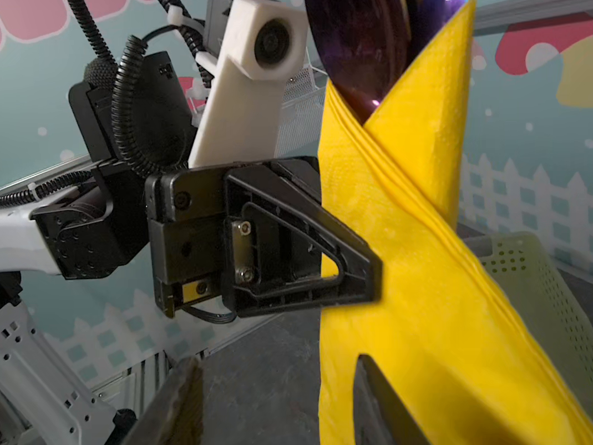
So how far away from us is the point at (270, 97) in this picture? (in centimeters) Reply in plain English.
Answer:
The distance from the camera to the point at (270, 97) is 18.6 centimeters.
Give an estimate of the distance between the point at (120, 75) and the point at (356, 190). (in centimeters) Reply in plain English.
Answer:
The estimated distance from the point at (356, 190) to the point at (120, 75) is 13.3 centimeters.
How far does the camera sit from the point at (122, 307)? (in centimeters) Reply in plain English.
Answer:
The point at (122, 307) lies at roughly 76.4 centimeters from the camera.
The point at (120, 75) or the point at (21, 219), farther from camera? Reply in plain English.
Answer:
Depth comparison of the point at (120, 75) and the point at (21, 219): the farther is the point at (21, 219).
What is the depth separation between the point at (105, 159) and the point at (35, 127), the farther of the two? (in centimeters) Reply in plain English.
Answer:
Along the optical axis, the point at (35, 127) is offset behind the point at (105, 159) by 36.6 centimeters.
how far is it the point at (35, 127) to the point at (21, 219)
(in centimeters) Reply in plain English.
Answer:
Between the point at (35, 127) and the point at (21, 219), the distance is 43.9 centimeters.
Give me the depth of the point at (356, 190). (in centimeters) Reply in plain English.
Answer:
Judging by eye, the point at (356, 190) is 12.6 centimeters from the camera.
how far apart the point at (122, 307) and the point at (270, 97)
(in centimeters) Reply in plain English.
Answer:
A string stretched from the point at (122, 307) to the point at (270, 97) would measure 70.5 centimeters.
